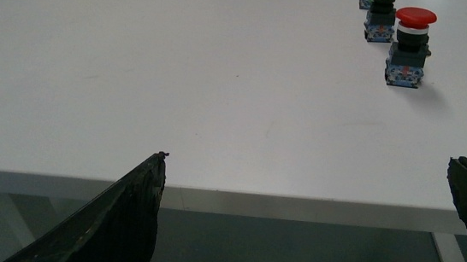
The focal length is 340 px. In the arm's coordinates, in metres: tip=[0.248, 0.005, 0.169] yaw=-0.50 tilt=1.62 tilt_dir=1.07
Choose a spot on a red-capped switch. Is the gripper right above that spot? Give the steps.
Red-capped switch: pixel (408, 46)
Where the gripper would land: below the picture
Gap right in the picture ≈ 0.119 m
Gap up in the picture ≈ 0.234 m
Picture right, in the arm's axes = (cos(yaw), sin(yaw)) = (cos(-0.50), sin(-0.50)) = (0.878, -0.479)
Picture up, in the arm's axes = (-sin(yaw), cos(yaw)) = (0.479, 0.878)
Move = gap right × picture right + gap up × picture up = 0.119 × (0.878, -0.479) + 0.234 × (0.479, 0.878) = (0.217, 0.148) m
New position = tip + move = (0.248, 0.005) + (0.217, 0.148) = (0.465, 0.153) m
Distance to move = √(0.217² + 0.148²) = 0.263 m
Lined up (within 0.02 m)? 0.263 ≥ 0.02, so no
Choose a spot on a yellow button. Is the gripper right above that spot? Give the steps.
Yellow button: pixel (383, 9)
Where the gripper would land: below the picture
Gap right in the picture ≈ 0.129 m
Gap up in the picture ≈ 0.356 m
Picture right, in the arm's axes = (cos(yaw), sin(yaw)) = (cos(-0.50), sin(-0.50)) = (0.878, -0.479)
Picture up, in the arm's axes = (-sin(yaw), cos(yaw)) = (0.479, 0.878)
Move = gap right × picture right + gap up × picture up = 0.129 × (0.878, -0.479) + 0.356 × (0.479, 0.878) = (0.284, 0.251) m
New position = tip + move = (0.248, 0.005) + (0.284, 0.251) = (0.532, 0.256) m
Distance to move = √(0.284² + 0.251²) = 0.379 m
Lined up (within 0.02 m)? 0.379 ≥ 0.02, so no
